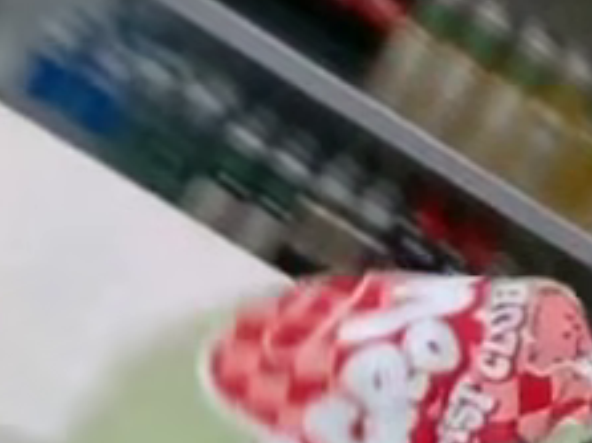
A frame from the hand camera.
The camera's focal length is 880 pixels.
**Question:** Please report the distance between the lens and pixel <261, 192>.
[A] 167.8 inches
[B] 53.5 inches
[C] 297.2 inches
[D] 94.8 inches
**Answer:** B

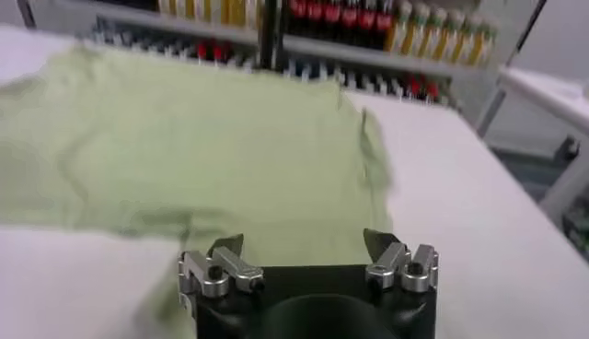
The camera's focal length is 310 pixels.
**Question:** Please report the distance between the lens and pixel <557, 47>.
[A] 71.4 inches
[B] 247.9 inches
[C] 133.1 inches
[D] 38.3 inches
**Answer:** A

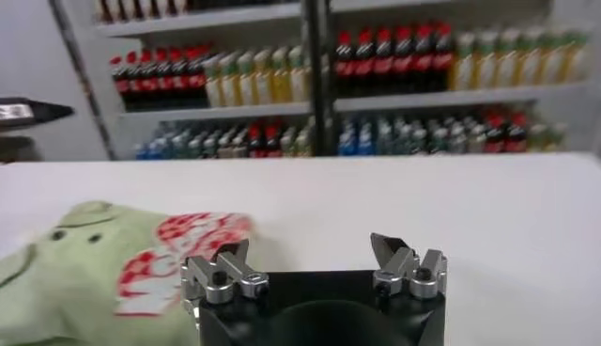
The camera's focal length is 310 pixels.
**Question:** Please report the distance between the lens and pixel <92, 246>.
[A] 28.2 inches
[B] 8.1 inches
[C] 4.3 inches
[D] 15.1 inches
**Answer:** D

